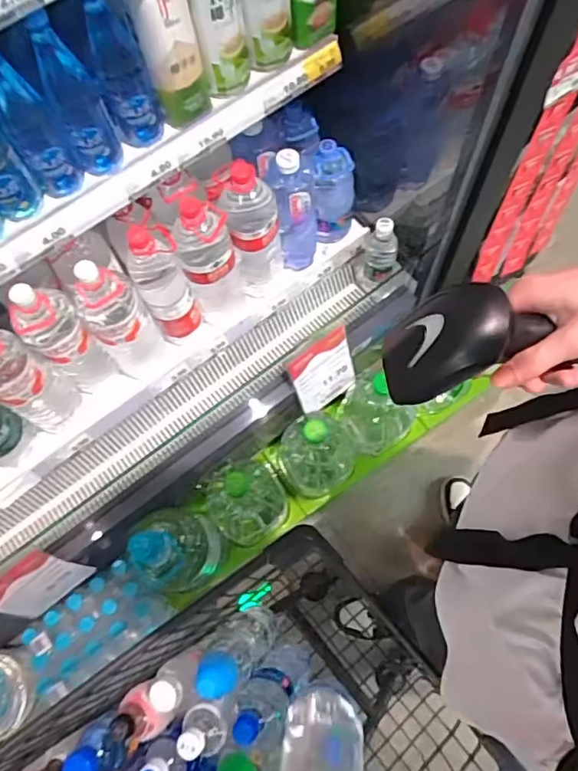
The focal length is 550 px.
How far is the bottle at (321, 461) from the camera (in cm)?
123.1
